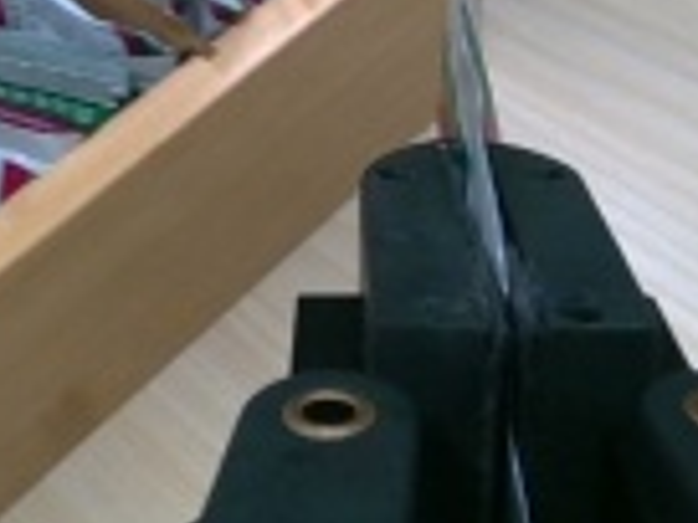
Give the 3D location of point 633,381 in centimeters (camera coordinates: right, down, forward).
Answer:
(2.0, 0.8, 7.8)

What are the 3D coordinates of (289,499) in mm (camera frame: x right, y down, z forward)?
(-3, 13, 65)

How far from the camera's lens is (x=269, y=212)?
0.903 ft

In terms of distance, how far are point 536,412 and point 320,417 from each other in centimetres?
1.6

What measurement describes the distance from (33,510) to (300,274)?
0.086 meters

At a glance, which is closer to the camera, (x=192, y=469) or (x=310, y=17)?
(x=310, y=17)

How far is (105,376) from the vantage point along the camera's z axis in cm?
26.2

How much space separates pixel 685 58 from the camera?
324 millimetres

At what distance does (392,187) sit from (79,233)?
13.1 cm

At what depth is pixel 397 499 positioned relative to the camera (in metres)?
0.065

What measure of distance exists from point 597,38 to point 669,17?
0.024 meters

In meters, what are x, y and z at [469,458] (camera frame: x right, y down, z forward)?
(0.009, 0.014, 0.083)

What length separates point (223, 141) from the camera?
240 mm

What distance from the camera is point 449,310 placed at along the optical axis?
8.1 cm

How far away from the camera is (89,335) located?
0.808ft

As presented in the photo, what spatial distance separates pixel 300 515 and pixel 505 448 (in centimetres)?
2.4

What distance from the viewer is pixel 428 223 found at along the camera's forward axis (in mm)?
94

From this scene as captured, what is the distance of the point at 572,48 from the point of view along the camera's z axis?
0.328 meters

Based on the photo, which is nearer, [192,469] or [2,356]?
[2,356]
